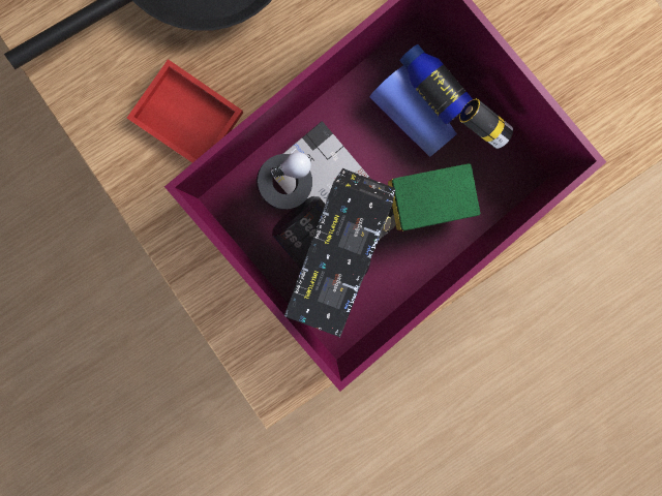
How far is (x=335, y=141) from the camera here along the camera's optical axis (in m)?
0.961

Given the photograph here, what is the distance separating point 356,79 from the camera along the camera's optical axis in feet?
3.287

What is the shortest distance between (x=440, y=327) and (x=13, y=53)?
3.602 feet

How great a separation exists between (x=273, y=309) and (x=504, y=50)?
0.392 metres

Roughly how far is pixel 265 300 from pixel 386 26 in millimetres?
368

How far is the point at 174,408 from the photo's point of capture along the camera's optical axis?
1.695 m

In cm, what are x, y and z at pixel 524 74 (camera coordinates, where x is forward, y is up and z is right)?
(83.9, 19.7, 22.0)

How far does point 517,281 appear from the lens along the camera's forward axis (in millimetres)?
1715

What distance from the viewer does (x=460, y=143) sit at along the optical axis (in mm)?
1005

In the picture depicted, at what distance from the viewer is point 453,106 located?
906mm

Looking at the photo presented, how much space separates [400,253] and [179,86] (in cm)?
37.0

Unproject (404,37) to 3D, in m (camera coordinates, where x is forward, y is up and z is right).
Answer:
(1.004, 0.284, 0.100)

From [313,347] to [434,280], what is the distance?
0.669 feet

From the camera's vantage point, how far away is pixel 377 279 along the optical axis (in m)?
1.001

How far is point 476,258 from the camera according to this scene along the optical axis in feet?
2.861

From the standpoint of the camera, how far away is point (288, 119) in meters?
0.973

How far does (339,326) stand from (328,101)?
1.120 ft

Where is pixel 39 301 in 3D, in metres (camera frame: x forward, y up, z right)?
(1.690, -0.119, -0.651)
